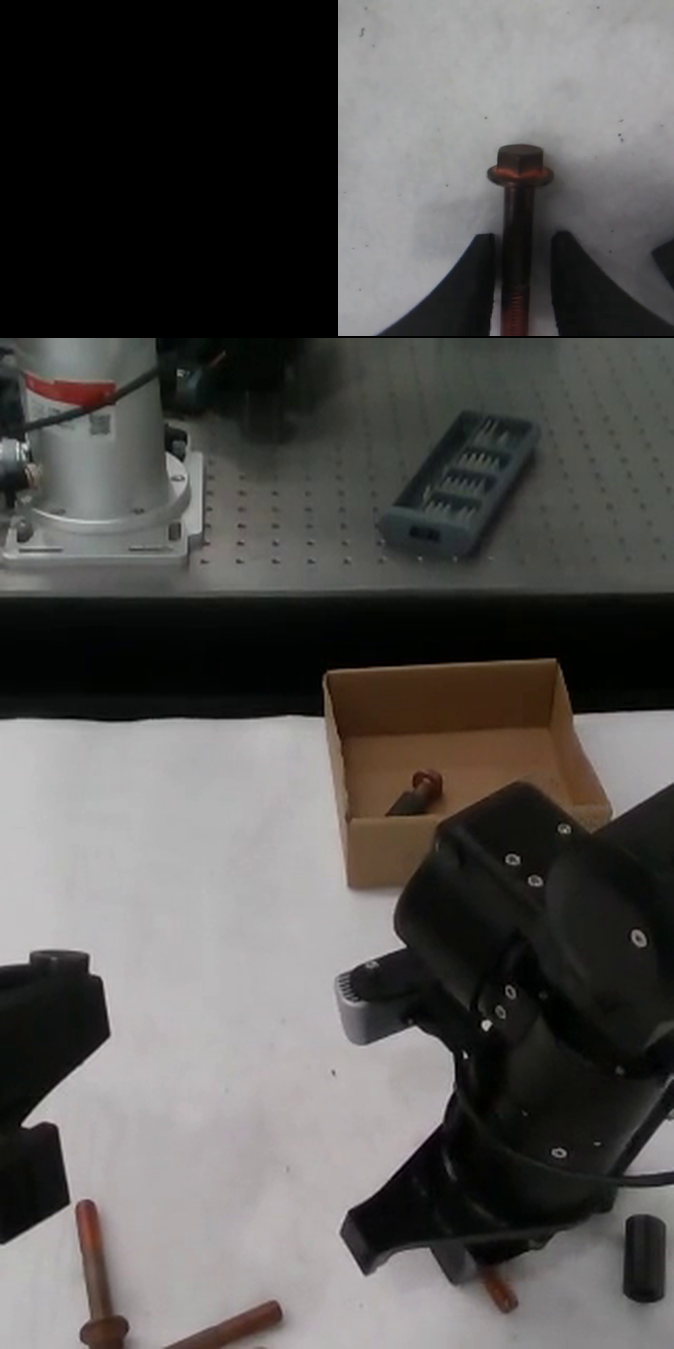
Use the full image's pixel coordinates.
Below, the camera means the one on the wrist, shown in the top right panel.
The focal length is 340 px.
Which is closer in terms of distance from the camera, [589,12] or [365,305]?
[589,12]

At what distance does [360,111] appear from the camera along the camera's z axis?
116mm

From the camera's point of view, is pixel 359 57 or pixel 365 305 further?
pixel 365 305

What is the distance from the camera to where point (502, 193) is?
0.118 meters

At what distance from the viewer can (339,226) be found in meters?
0.128

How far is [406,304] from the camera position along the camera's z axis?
0.133 m

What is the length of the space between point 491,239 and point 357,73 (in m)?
0.068

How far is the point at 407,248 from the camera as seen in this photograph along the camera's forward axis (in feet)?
0.416

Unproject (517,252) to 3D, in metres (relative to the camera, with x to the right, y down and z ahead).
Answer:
(0.004, 0.025, 0.104)

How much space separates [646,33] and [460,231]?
0.289ft

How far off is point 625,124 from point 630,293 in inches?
2.35

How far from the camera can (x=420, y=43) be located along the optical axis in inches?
4.26

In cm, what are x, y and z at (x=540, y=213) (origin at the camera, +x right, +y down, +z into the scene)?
(1.2, 1.5, 11.7)

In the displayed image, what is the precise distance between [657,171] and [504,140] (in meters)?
0.051

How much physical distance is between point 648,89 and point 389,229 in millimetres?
99

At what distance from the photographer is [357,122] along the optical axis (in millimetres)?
117

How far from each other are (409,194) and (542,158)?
52 mm

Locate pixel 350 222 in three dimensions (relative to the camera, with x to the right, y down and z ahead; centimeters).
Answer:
(-5.5, 1.9, 12.7)

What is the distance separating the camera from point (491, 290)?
0.306ft

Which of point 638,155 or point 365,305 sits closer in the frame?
point 638,155

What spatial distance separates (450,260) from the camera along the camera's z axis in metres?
0.126
